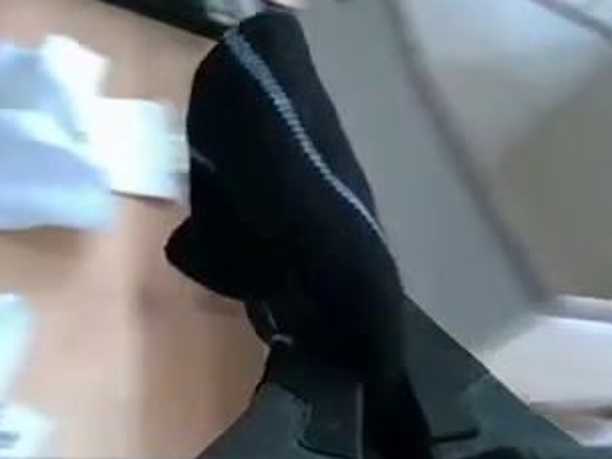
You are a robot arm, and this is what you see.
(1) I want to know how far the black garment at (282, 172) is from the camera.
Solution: roughly 3.8 in
